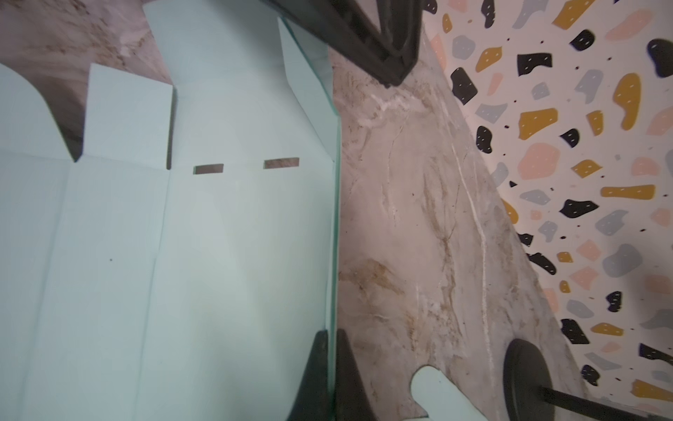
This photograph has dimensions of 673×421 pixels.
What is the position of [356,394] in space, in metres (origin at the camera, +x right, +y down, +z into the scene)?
(0.007, 0.047, 0.064)

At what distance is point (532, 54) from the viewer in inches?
13.86

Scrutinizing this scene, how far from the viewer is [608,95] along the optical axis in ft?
1.049

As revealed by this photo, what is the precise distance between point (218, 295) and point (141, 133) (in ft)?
0.345

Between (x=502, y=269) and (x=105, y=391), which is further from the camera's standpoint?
(x=502, y=269)

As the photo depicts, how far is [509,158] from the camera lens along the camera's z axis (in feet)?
1.387

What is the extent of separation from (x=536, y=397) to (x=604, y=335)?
0.269 meters

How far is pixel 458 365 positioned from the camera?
0.867 feet

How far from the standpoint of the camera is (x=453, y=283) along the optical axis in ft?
0.959

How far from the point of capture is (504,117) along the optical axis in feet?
1.330

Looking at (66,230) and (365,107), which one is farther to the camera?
(365,107)

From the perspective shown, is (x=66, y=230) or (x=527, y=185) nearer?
(x=66, y=230)

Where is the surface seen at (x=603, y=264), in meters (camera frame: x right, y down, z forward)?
(0.455, 0.088, 0.394)

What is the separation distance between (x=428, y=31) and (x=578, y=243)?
0.434 m

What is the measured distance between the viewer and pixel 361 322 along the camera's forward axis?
8.18 inches

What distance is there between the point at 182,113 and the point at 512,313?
1.544ft

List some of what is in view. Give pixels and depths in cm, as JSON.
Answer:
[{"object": "paper box", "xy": [182, 236], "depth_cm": 14.6}]

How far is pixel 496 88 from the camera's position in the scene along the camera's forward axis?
0.396m
